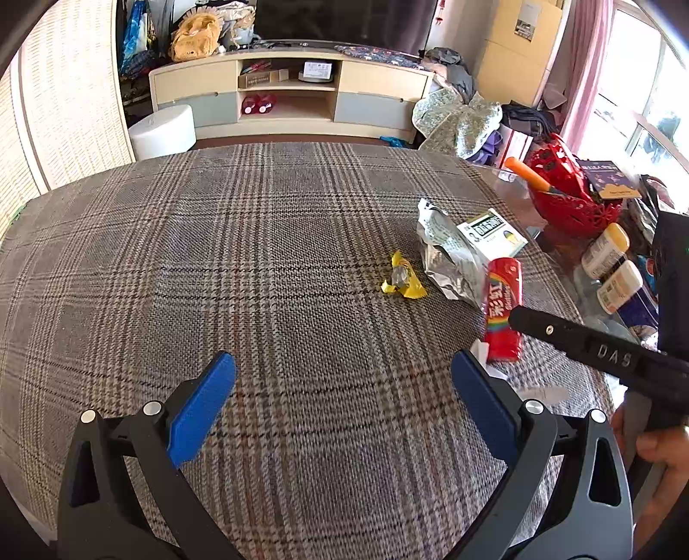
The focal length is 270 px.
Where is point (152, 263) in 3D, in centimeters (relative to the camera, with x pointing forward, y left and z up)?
(20.4, 18.4, 1.4)

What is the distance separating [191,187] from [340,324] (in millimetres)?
253

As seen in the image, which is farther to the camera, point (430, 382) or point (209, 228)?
point (209, 228)

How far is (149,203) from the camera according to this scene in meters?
0.252

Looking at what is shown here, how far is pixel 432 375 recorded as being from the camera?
18.4cm

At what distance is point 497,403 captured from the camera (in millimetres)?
68

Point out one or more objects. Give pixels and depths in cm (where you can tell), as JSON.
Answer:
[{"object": "tube", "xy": [502, 308], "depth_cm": 19.2}, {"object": "plaid tablecloth", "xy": [259, 259], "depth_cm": 22.7}, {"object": "TV cabinet", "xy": [293, 93]}, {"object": "white stool", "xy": [162, 132], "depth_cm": 77.3}]

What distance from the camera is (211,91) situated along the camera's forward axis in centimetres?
94.9

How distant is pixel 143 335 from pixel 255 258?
0.396 feet

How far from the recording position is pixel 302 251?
0.239 meters

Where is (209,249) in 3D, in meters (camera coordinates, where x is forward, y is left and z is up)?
(0.226, 0.127, 0.027)

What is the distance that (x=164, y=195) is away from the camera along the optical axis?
0.264 m

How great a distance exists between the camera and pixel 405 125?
129.8cm

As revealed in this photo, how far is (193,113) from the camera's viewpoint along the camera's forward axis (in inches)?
39.66

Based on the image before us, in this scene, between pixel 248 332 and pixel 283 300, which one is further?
pixel 283 300

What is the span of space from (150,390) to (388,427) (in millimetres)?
172

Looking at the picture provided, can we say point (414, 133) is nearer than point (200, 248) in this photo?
No

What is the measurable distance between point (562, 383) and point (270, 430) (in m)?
0.272
